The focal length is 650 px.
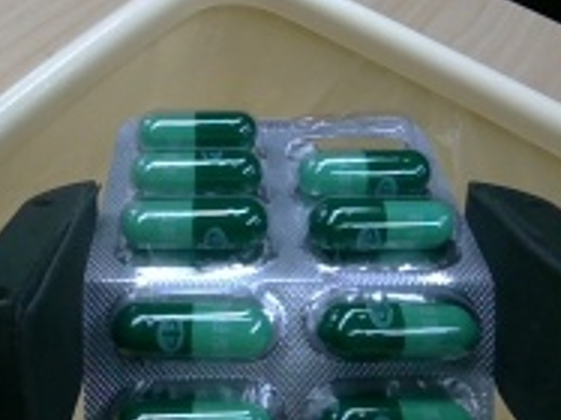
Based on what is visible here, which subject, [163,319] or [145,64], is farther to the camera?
[145,64]

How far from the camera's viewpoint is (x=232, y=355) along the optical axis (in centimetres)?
7.5

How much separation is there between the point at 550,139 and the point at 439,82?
3.0 centimetres

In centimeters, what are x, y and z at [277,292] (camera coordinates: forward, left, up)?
(7.8, 0.0, -1.0)

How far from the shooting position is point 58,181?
0.511 feet

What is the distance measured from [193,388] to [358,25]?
118mm

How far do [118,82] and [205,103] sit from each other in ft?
0.137

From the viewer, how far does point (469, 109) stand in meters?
0.168

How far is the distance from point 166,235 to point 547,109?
115 millimetres

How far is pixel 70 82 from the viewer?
5.53 inches

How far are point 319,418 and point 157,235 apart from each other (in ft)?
0.095

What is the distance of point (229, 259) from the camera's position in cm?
8.1

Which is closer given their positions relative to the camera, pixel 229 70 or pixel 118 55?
pixel 118 55

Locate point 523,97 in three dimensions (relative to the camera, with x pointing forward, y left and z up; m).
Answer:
(0.161, -0.059, 0.027)

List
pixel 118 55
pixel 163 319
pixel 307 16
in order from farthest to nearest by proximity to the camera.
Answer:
pixel 307 16
pixel 118 55
pixel 163 319

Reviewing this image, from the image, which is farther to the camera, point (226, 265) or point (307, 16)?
point (307, 16)

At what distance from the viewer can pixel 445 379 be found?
8.1 cm

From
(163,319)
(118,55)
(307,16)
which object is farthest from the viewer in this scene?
(307,16)

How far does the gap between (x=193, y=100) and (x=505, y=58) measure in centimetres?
27.3

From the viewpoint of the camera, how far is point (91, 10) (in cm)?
37.3

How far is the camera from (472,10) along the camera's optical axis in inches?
16.79

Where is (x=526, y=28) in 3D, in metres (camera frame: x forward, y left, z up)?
(0.423, -0.156, 0.116)

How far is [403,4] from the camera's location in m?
0.419
